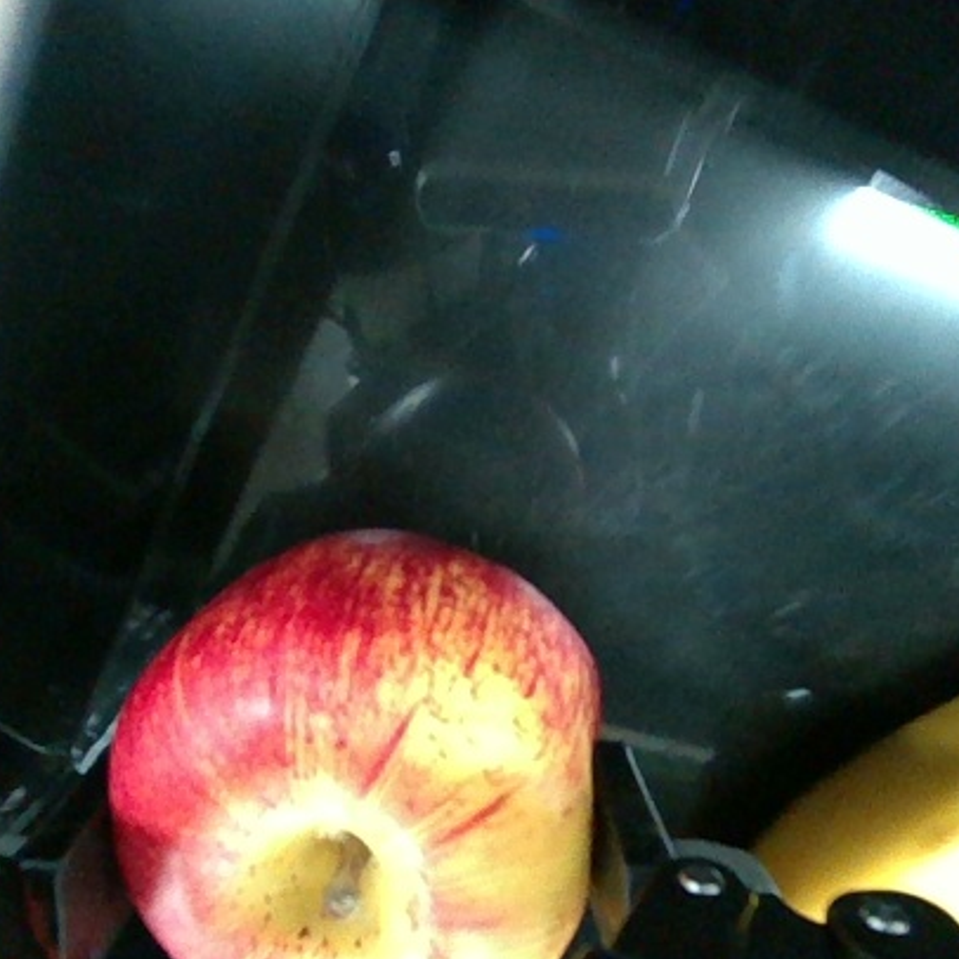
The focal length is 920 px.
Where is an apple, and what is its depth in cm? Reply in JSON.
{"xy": [353, 759], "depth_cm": 11.6}
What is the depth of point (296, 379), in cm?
20.5
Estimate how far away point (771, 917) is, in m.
0.110
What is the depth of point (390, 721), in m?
0.116
